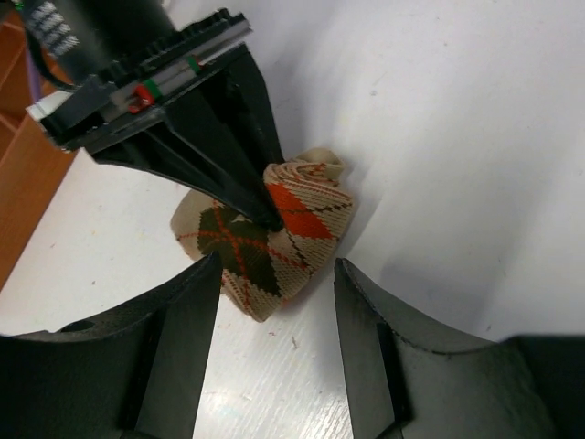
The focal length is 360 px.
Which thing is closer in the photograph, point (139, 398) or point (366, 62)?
point (139, 398)

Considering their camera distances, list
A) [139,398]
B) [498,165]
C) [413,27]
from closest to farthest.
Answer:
[139,398]
[498,165]
[413,27]

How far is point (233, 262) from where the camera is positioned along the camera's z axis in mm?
179

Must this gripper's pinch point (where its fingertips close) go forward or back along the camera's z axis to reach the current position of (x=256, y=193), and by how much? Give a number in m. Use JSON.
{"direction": "forward", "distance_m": 0.022}

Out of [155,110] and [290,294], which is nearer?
[155,110]

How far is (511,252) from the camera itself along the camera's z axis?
156 millimetres

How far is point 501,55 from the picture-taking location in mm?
181

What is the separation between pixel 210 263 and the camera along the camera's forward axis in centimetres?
13.1

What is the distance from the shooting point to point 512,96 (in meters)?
0.17

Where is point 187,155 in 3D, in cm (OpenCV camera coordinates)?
(-4.8, -3.1, 16.6)

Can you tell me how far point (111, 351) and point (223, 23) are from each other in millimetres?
151

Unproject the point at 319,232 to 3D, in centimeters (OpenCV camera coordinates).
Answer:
(1.4, 0.5, 17.5)

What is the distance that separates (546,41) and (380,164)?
0.10 m

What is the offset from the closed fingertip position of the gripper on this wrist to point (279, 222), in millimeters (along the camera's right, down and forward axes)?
(0, -17, 31)

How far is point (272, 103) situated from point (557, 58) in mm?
158

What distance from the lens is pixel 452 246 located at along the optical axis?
167mm

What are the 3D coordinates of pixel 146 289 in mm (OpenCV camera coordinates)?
(-102, 48, 252)

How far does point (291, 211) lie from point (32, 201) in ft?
0.93

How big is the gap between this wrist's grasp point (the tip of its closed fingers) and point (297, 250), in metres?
0.03

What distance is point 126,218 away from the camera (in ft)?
0.93

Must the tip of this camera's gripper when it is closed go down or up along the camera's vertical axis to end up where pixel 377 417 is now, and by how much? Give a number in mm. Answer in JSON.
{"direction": "down", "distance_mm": 26}

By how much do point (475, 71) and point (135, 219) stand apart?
24.8 centimetres

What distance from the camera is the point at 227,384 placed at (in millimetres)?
202

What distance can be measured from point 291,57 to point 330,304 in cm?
17.0

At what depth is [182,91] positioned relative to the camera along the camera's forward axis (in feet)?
0.47

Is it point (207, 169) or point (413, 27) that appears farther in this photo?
point (413, 27)

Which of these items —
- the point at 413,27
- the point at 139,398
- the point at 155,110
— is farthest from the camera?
the point at 413,27
